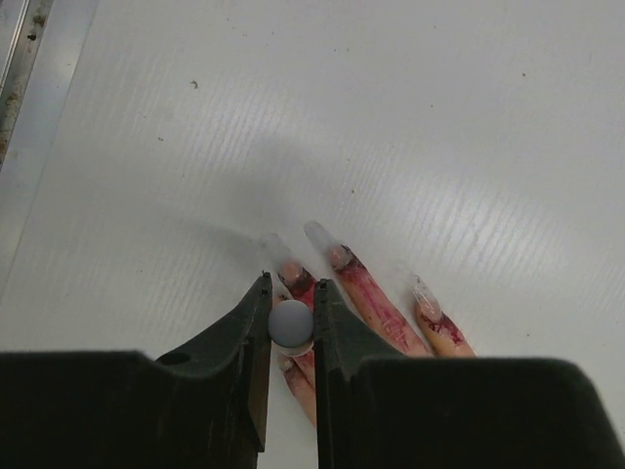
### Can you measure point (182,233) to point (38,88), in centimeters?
9.4 cm

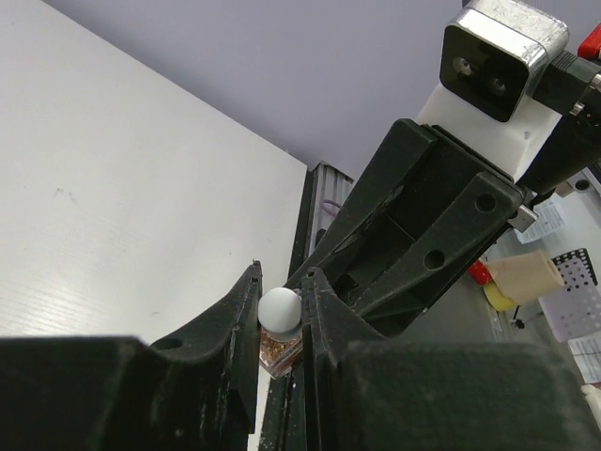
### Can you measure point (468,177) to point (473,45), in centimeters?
5.6 cm

